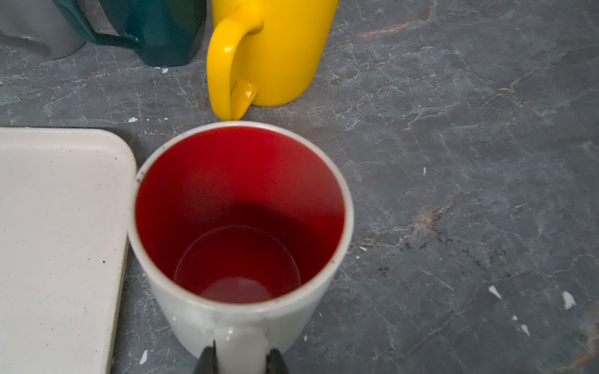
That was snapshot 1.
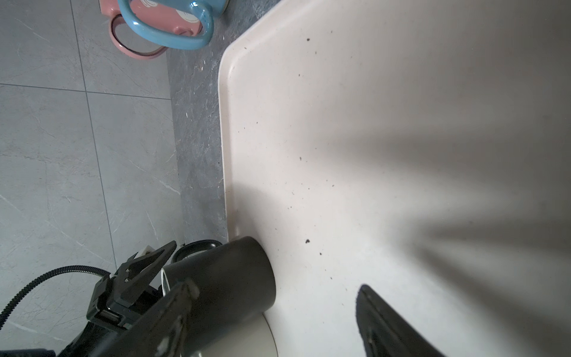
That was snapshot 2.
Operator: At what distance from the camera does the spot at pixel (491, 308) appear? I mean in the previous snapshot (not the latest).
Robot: 206 millimetres
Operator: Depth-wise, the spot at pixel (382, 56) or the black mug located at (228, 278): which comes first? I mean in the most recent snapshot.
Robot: the spot at pixel (382, 56)
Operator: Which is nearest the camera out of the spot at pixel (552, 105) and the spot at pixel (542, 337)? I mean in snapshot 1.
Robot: the spot at pixel (542, 337)
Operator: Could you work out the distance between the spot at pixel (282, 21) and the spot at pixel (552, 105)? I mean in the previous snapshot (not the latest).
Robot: 256 millimetres
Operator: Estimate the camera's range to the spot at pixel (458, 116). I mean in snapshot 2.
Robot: 82 millimetres
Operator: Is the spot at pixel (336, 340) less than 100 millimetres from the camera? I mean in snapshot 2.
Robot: no
